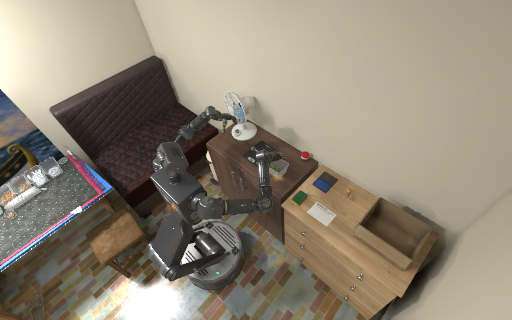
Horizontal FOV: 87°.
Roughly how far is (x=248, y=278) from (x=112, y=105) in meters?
2.070

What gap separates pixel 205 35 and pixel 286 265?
1.949 m

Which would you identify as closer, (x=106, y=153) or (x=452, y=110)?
(x=452, y=110)

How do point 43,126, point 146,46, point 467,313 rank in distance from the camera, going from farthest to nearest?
point 146,46 → point 43,126 → point 467,313

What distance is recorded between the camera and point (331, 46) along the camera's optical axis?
1.308 metres

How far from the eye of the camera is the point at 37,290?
234.0 centimetres

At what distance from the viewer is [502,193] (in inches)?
45.13

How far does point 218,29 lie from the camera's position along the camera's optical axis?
1.862 m

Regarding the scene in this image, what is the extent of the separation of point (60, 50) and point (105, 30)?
0.415 metres

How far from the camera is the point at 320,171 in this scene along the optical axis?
1.899 metres

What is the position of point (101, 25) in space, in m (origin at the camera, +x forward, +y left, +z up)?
(2.408, 1.378, 1.199)

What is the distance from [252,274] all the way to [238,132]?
1.190 meters

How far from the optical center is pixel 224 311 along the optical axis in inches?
82.83

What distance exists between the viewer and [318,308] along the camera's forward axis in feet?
6.755

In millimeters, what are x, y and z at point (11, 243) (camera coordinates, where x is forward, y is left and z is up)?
(1859, 1683, -575)

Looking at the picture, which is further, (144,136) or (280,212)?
(144,136)

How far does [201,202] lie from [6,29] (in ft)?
6.701

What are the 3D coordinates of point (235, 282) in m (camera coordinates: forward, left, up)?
(2.235, 0.170, -1.014)

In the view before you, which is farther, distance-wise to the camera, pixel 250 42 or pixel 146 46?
pixel 146 46

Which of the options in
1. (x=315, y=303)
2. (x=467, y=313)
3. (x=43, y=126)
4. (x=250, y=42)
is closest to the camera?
(x=467, y=313)

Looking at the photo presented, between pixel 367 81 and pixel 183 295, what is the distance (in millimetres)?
2074

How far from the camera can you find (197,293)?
7.240 ft

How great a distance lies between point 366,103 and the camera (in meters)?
1.362
